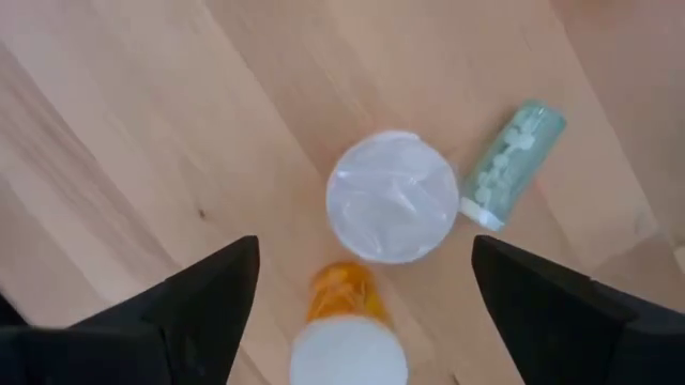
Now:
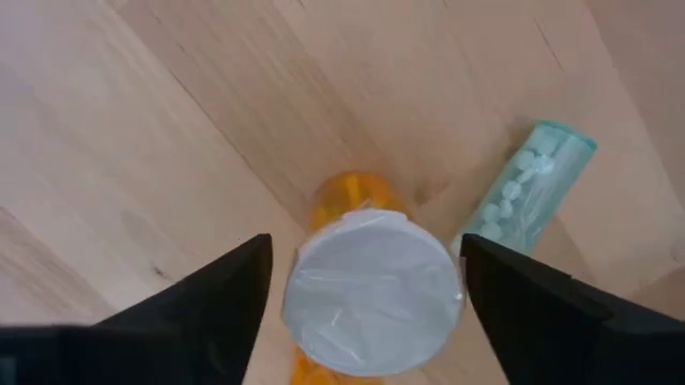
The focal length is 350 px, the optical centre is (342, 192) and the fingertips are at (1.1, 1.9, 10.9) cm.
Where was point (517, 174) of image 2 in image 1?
[504, 148]
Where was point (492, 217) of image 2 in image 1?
[484, 182]
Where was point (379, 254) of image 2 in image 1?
[399, 158]
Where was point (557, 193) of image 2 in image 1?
[534, 159]
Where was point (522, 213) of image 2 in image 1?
[508, 178]
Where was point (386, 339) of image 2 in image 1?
[399, 228]
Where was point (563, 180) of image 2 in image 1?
[539, 150]
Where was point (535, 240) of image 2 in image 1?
[516, 197]
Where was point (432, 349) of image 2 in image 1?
[433, 240]
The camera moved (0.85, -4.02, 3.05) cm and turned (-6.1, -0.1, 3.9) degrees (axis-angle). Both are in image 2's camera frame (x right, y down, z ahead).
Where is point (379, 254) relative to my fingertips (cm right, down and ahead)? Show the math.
Match in image 1: (399, 158)
Lens distortion: small
Without the rotation = (399, 158) rotated by (6.1, 0.1, -3.9) degrees = (397, 116)
Parallax in y = 116 - 254 = -138 px
Pixels from centre = 116 - 192 = -76 px
Depth = (focal length * move down - pixels from centre * move ahead) / parallax = (350 * (-4.02) - (-76) * 3.05) / (-138) = (-1407 - (-231.8)) / (-138) = -1175.2 / (-138) = 8.5 cm
Right of the camera = (x - centre x) * depth / focal length = (379 - 342) * 8.5 / 350 = 0.9 cm
Down from the camera = (y - centre y) * depth / focal length = (254 - 192) * 8.5 / 350 = 1.5 cm
Offset = (right, down, depth) - fingertips = (0.9, 1.5, 8.5) - (1.1, 1.9, 10.9) = (-0.2, -0.4, -2.4) cm
Would closing now pinch that exact spot? maybe
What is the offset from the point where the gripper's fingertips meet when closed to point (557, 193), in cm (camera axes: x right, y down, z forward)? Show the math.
Match in image 1: (534, 159)
Lens distortion: small
Without the rotation = (534, 159) rotated by (6.1, 0.1, -3.9) degrees = (534, 107)
Parallax in y = 107 - 193 = -86 px
Pixels from centre = 107 - 192 = -85 px
Depth = (focal length * move down - pixels from centre * move ahead) / parallax = (350 * (-4.02) - (-85) * 3.05) / (-86) = (-1407 - (-259.25)) / (-86) = -1147.75 / (-86) = 13.3 cm
Right of the camera = (x - centre x) * depth / focal length = (557 - 342) * 13.3 / 350 = 8.2 cm
Down from the camera = (y - centre y) * depth / focal length = (193 - 192) * 13.3 / 350 = 0.0 cm
Offset = (right, down, depth) - fingertips = (8.2, 0.0, 13.3) - (1.1, 1.9, 10.9) = (7.1, -1.9, 2.4) cm
Would closing now pinch that exact spot? no
